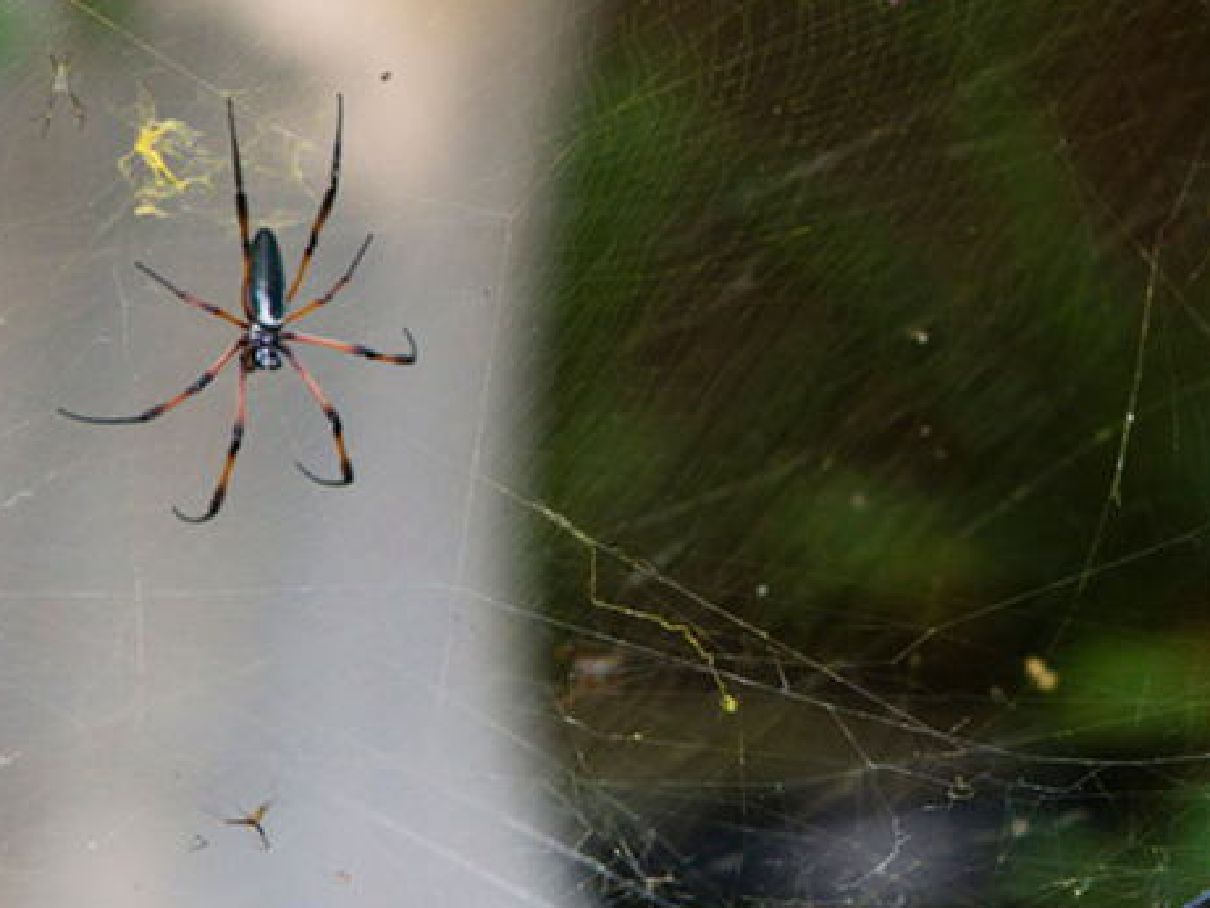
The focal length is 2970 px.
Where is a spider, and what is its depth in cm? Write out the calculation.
Location: (269, 321)
Edges: (206, 520), (342, 95)
Size in the image = √((342 - 206)² + (520 - 95)²) = 446 px
Physical size ≈ 9.4 cm
Depth = focal length · physical size / size in the image = 2970 · 9.4 / 446 = 62.6 cm
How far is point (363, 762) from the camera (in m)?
0.63
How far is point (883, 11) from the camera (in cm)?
64.7
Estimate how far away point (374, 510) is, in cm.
63.4
